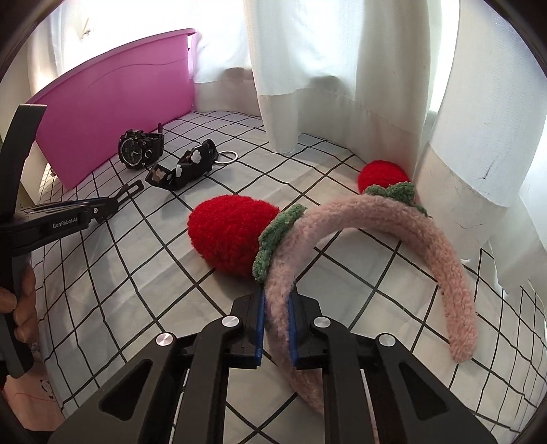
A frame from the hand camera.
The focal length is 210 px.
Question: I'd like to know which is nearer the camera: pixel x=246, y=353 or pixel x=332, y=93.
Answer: Pixel x=246, y=353.

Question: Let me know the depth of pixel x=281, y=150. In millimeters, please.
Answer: 231 millimetres.

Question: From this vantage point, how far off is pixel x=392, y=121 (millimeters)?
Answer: 143 millimetres.

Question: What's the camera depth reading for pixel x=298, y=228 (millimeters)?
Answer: 114 millimetres.

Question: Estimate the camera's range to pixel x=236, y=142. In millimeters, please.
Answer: 254 millimetres.

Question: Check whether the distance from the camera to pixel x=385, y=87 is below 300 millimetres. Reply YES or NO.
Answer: YES.

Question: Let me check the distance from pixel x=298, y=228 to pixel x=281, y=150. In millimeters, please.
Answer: 151 millimetres.

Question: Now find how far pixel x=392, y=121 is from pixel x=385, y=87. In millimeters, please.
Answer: 32 millimetres.

